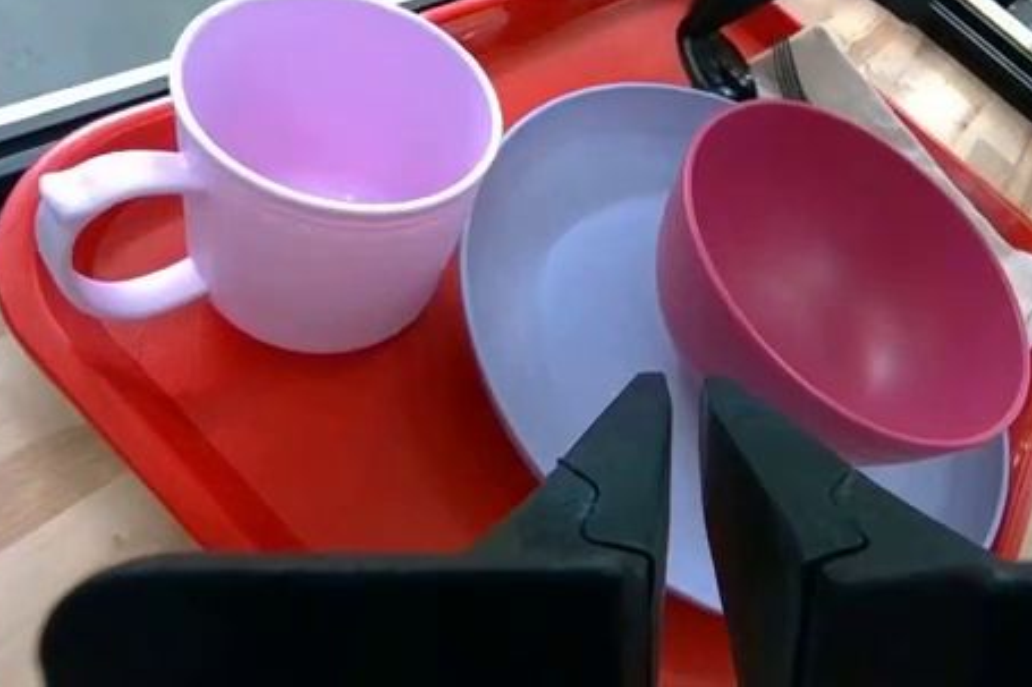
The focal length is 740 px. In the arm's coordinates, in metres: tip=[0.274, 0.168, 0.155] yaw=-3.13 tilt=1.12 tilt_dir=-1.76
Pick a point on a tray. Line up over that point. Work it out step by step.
Tray: at (305, 452)
Going straight down, the gripper lands at: (460, 679)
Offset right in the picture ≈ -0.061 m
Offset up in the picture ≈ 0.060 m
Picture right, in the arm's axes = (cos(yaw), sin(yaw)) = (cos(-3.13), sin(-3.13)) = (-1.000, -0.012)
Picture up, in the arm's axes = (-sin(yaw), cos(yaw)) = (0.012, -1.000)
Move = offset right × picture right + offset up × picture up = -0.061 × (-1.000, -0.012) + 0.060 × (0.012, -1.000) = (0.062, -0.059) m
Goal = tip + move = (0.274, 0.168) + (0.062, -0.059) = (0.336, 0.109) m
Length of the move = √(0.062² + (-0.059)²) = 0.086 m
Lined up already (within 0.02 m)? 0.086 ≥ 0.02, so no
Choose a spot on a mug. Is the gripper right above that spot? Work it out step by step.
Mug: at (339, 116)
Going straight down, the gripper lands at: (460, 679)
Offset right in the picture ≈ -0.080 m
Offset up in the picture ≈ 0.154 m
Picture right, in the arm's axes = (cos(yaw), sin(yaw)) = (cos(-3.13), sin(-3.13)) = (-1.000, -0.012)
Picture up, in the arm's axes = (-sin(yaw), cos(yaw)) = (0.012, -1.000)
Move = offset right × picture right + offset up × picture up = -0.080 × (-1.000, -0.012) + 0.154 × (0.012, -1.000) = (0.082, -0.153) m
Goal = tip + move = (0.274, 0.168) + (0.082, -0.153) = (0.356, 0.015) m
Length of the move = √(0.082² + (-0.153)²) = 0.174 m
Lined up (within 0.02 m)? 0.174 ≥ 0.02, so no
